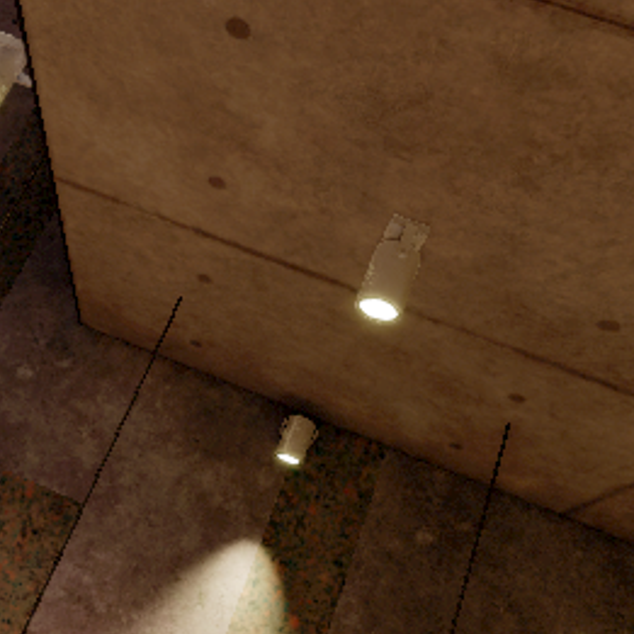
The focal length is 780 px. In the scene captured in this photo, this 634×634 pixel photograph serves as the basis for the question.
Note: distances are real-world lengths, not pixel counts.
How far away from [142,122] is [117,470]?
2.22m

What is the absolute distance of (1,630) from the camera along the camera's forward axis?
3.77 meters

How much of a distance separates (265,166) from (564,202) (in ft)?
3.18

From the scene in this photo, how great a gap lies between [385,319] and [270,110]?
0.80 m

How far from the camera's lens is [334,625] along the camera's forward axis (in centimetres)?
416

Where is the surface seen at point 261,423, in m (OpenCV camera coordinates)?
(-0.36, 0.64, 4.58)

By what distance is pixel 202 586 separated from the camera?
4.10m

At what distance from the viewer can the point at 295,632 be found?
4.10 m

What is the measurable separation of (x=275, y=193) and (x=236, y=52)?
2.08ft

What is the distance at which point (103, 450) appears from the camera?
14.1 feet

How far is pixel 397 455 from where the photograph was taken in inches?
184

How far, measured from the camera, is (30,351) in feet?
14.7

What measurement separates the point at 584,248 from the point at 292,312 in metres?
1.35

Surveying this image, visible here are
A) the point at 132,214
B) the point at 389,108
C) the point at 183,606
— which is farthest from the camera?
the point at 183,606

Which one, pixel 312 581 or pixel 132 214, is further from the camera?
pixel 312 581

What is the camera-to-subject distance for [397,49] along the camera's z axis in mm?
2247

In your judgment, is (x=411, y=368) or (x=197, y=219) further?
(x=411, y=368)

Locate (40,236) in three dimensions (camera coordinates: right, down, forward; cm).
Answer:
(-181, -51, 483)

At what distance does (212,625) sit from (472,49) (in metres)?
3.12

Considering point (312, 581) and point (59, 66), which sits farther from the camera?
point (312, 581)

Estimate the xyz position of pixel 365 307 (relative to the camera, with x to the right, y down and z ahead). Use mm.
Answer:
(140, -22, 2754)

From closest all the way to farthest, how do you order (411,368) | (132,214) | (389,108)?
(389,108), (132,214), (411,368)

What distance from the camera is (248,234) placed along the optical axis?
3.22m
